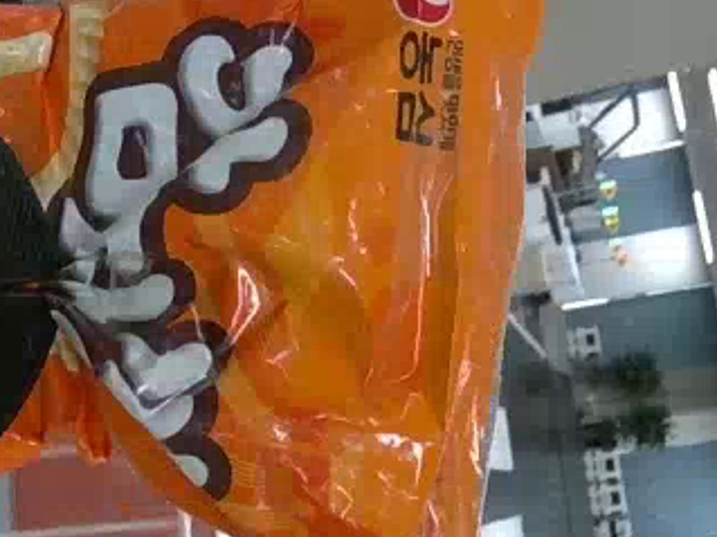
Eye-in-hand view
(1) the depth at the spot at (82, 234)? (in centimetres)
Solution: It's 15.1cm away.
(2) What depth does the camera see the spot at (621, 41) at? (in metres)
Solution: 2.023m from the camera.
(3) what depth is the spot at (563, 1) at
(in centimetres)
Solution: Depth: 184.2cm.
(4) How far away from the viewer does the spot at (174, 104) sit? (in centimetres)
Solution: Depth: 14.6cm.
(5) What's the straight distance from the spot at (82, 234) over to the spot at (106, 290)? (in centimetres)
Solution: Close to 1.1cm.
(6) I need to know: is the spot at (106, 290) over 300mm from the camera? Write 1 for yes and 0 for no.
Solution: 0
